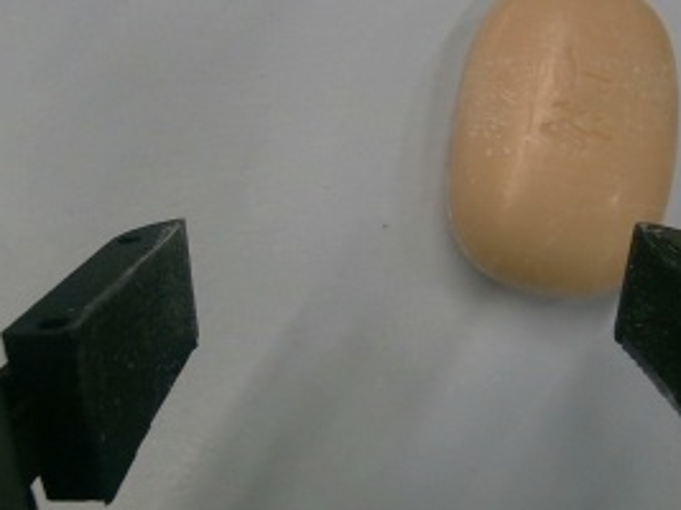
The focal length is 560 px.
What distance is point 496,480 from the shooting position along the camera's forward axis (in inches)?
5.43

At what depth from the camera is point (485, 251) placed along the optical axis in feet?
0.439

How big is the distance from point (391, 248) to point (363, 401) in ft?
0.140

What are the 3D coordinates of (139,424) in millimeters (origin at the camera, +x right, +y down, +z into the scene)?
(-30, 25, 83)

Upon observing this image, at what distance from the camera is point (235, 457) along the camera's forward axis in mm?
143

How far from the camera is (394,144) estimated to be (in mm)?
164

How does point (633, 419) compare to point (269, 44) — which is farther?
point (269, 44)

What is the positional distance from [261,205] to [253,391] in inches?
2.05

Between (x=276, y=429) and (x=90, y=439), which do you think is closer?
(x=90, y=439)

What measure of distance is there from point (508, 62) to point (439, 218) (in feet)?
0.148

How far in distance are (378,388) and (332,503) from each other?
0.031 metres

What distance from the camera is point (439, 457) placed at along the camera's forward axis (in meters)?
0.140

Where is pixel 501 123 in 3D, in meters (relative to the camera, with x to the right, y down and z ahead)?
(0.040, -0.032, 0.134)

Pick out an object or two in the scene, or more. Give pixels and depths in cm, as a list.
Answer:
- bar [562, 133]: 13.1 cm

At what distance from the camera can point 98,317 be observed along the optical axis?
73mm

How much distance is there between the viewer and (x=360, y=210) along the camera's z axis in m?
0.159

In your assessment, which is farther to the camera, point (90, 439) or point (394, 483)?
point (394, 483)

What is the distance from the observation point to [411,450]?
14.1 cm
